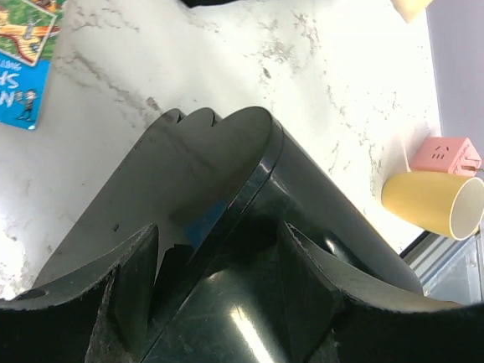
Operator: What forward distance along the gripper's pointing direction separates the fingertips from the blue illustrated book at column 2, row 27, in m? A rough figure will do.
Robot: about 0.14 m
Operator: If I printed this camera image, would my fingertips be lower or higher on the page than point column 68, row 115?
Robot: lower
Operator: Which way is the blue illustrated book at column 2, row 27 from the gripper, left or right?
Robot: left
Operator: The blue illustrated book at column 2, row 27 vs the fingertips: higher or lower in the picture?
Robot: higher
